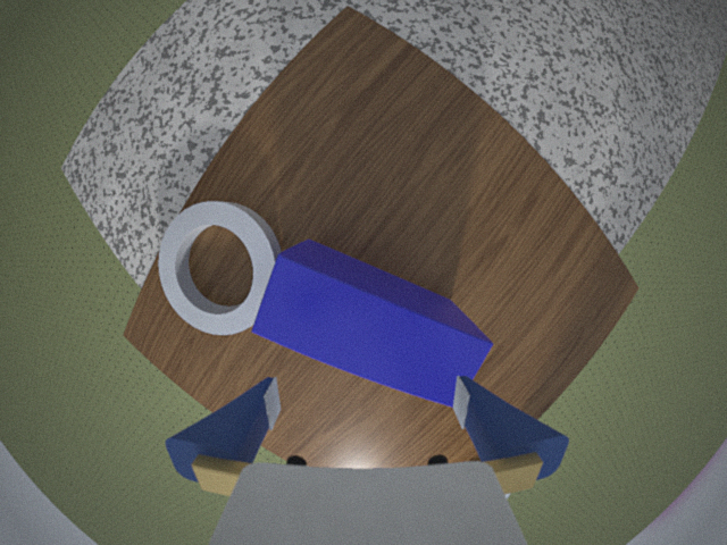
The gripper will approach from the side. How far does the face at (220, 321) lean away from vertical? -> 90°
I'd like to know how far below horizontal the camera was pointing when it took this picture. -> 79°
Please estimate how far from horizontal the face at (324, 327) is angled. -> 0°
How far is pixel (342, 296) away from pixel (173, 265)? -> 6.7 inches
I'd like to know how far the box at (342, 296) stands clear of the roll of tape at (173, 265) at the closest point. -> 0.3 inches
